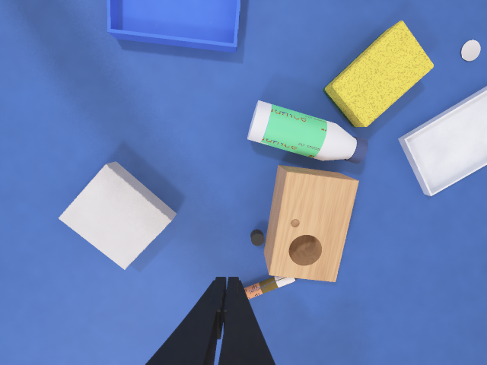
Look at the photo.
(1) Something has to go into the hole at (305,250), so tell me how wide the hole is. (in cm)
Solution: 4
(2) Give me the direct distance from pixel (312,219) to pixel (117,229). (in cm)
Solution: 23
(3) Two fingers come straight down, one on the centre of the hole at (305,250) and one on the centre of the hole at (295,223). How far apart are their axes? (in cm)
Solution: 4
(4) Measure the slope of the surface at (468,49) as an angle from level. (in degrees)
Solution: 0
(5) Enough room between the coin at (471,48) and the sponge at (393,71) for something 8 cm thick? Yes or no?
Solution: no
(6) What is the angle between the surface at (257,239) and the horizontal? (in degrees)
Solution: 1
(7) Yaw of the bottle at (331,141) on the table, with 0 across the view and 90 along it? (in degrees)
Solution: 16
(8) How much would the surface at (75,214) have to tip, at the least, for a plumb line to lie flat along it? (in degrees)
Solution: 90
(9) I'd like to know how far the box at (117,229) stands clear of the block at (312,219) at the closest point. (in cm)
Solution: 12
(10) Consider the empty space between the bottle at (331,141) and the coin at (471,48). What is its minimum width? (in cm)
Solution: 16
